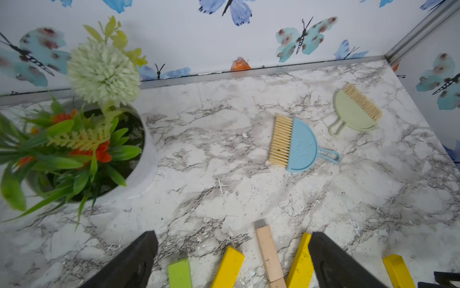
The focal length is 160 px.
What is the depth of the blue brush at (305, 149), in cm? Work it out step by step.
Physical size ≈ 10.0 cm
Edges: (302, 171), (310, 128)
Apparent size = √((310 − 302)² + (171 − 128)²) = 44 px
Depth = focal length × physical size / apparent size = 160 × 10.0 / 44 = 36.4 cm
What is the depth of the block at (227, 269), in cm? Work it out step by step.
Physical size ≈ 3.2 cm
Edges: (219, 266), (238, 274)
Apparent size = √((238 − 219)² + (274 − 266)²) = 21 px
Depth = focal length × physical size / apparent size = 160 × 3.2 / 21 = 24.4 cm
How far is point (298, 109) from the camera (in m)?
0.40
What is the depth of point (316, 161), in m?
0.36
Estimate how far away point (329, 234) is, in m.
0.31
